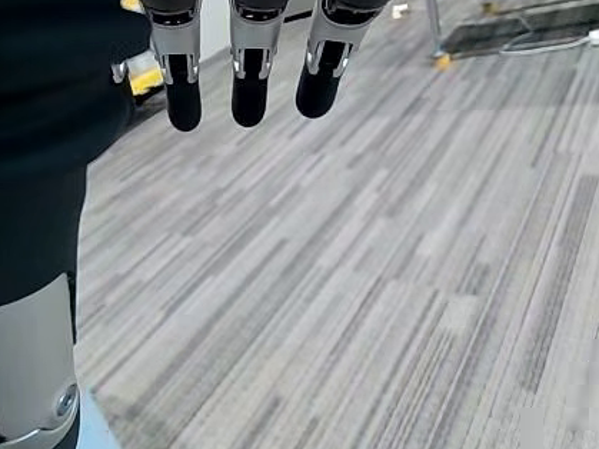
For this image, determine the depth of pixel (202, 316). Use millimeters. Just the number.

1081

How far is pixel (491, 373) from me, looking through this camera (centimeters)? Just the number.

79.7

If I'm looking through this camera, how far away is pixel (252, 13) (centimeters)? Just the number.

14.3

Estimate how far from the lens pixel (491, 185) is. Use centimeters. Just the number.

119.5

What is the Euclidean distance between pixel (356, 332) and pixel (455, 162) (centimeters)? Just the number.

63.5

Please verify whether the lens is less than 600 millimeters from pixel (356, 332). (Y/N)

N

